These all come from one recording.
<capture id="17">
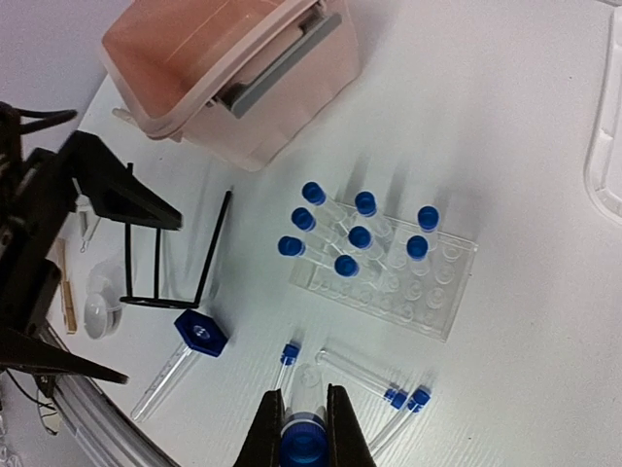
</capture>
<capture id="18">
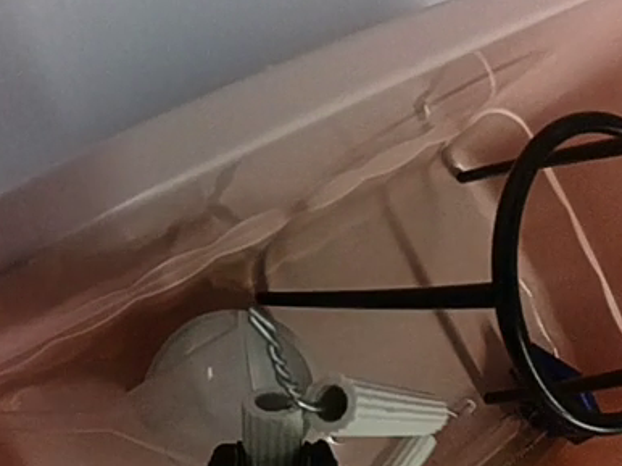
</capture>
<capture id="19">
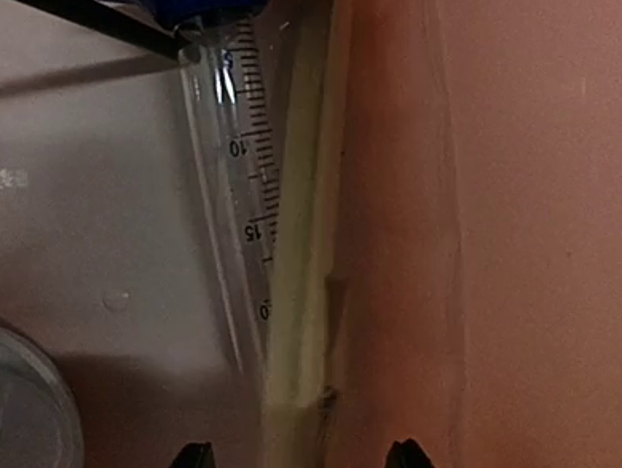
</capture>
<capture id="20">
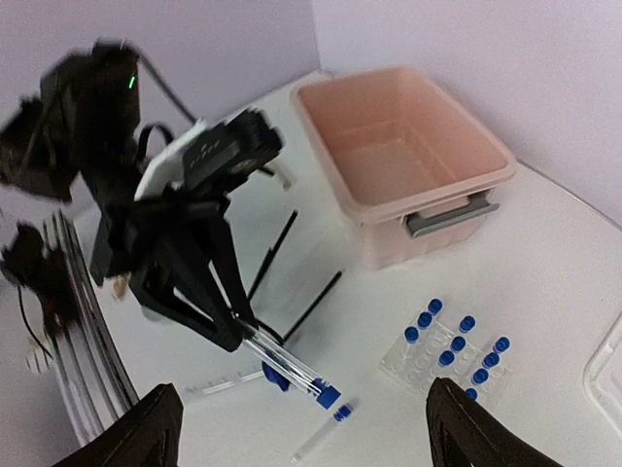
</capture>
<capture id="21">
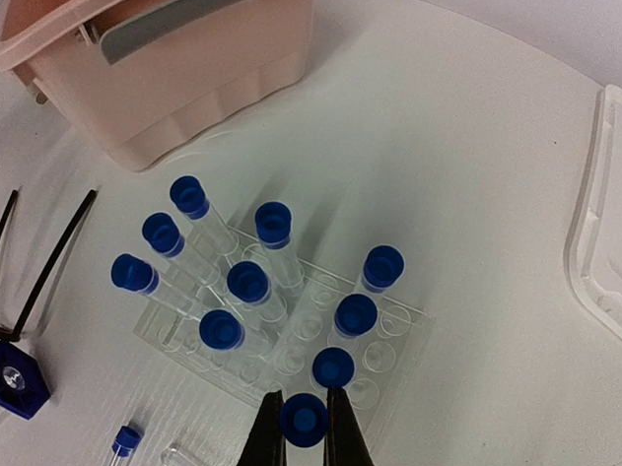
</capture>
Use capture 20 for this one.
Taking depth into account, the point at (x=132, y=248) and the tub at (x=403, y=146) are 0.493 m apart.
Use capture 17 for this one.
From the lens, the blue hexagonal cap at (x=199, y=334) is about 0.292 m away.
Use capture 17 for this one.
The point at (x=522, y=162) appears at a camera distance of 0.247 m.
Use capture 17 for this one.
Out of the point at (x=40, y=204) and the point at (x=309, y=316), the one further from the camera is the point at (x=309, y=316).
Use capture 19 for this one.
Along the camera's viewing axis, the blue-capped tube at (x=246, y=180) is 0.127 m out.
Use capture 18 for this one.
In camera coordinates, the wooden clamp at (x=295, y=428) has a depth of 0.086 m.
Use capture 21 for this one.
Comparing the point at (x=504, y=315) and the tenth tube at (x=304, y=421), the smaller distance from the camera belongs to the tenth tube at (x=304, y=421).
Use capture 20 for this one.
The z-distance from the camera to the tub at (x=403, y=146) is 0.551 m.
